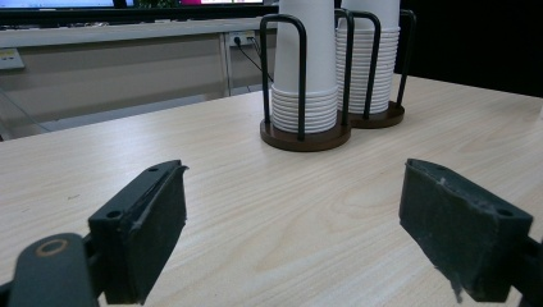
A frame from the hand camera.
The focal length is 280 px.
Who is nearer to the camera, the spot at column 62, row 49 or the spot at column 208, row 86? The spot at column 62, row 49.
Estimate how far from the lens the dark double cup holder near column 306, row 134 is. Roughly 11.7 inches.
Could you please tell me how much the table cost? I'm sorry, but the table's price can't be determined from this photo.
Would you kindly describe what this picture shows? The picture shows two dark gripper fingers in front of a light wood-grain tabletop, with stacks of white cups in a dark holder and part of a screen visible in the background.
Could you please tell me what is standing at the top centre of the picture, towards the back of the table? It is a holder with dark upright bars containing stacks of white cups.
